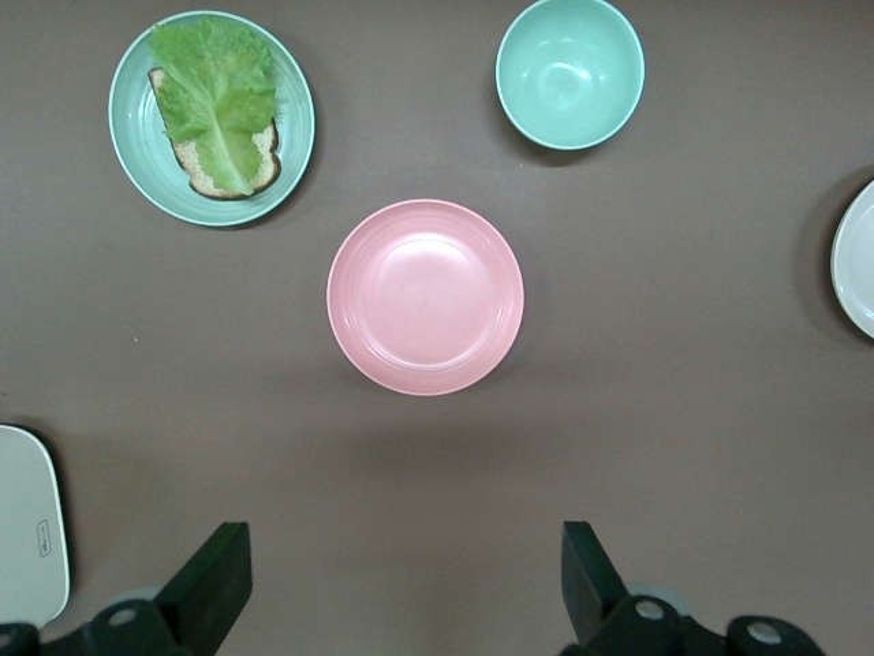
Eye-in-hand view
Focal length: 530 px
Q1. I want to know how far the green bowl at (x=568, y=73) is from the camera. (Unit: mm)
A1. 520 millimetres

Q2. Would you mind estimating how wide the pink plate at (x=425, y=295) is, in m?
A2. 0.199 metres

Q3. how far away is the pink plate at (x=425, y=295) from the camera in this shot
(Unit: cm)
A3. 55.4 centimetres

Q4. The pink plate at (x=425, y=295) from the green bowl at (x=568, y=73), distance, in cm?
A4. 26.3 centimetres

